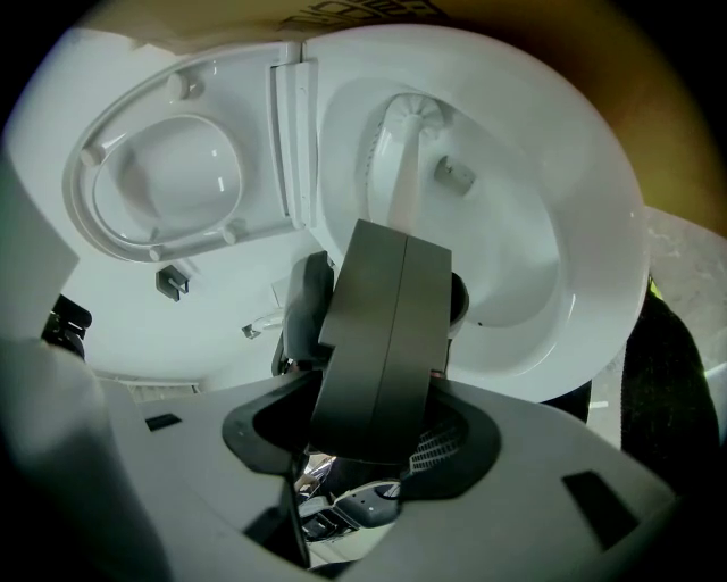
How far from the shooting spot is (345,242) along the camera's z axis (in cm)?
34.2

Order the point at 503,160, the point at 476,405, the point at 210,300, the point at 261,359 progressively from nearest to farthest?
the point at 476,405, the point at 503,160, the point at 210,300, the point at 261,359

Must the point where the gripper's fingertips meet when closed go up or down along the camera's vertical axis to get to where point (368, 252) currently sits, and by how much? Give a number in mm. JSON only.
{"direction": "up", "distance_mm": 75}

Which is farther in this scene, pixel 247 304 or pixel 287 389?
pixel 247 304

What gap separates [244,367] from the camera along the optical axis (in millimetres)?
2366

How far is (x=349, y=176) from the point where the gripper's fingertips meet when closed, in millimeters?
344

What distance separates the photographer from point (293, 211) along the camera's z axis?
367 millimetres

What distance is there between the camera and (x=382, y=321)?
0.293 ft

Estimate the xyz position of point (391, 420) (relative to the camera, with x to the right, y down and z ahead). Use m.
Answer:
(0.013, 0.063, 0.072)

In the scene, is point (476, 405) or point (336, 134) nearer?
point (476, 405)

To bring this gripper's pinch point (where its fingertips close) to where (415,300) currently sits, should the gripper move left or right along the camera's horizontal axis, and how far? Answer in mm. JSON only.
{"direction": "right", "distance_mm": 35}

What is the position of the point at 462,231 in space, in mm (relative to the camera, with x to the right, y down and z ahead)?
(201, -122, 317)

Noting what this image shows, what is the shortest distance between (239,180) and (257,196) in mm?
58

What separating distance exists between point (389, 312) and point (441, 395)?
0.050 m

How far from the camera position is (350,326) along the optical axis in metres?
0.087

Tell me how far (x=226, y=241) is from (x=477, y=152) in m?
0.562

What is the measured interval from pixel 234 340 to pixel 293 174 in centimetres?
213.9

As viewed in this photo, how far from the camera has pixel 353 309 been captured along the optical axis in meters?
0.090

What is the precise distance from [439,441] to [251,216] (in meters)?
0.480

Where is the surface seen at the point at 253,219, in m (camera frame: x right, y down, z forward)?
(-0.264, -0.169, 0.352)

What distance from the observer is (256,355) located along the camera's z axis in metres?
2.469

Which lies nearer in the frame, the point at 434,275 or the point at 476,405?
the point at 476,405

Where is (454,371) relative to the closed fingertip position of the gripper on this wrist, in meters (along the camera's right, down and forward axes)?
(0.112, 0.041, 0.071)

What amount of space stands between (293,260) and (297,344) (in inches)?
48.80

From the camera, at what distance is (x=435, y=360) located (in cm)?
8.5

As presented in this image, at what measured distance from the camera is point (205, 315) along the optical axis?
1062 millimetres

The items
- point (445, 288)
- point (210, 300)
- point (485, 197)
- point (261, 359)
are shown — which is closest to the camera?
point (445, 288)
